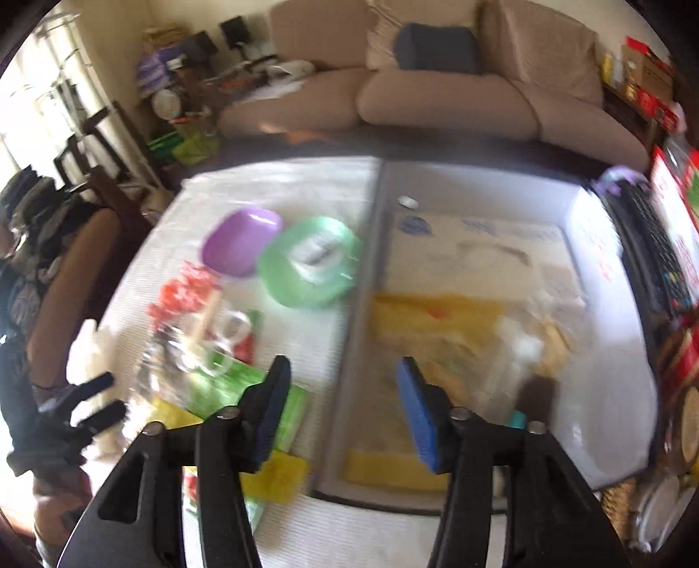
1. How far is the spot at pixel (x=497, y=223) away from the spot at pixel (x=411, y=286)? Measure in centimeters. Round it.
My estimate is 16 cm.
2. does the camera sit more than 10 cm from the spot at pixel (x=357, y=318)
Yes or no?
yes
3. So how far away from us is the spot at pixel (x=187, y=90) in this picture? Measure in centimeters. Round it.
Somewhere near 110 cm.
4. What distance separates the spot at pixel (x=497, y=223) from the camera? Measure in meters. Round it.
Roughly 0.31 m from the viewpoint.
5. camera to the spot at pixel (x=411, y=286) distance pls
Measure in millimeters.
That's 288 mm.
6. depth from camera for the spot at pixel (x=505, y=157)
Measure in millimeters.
The camera is 729 mm from the spot at pixel (x=505, y=157).
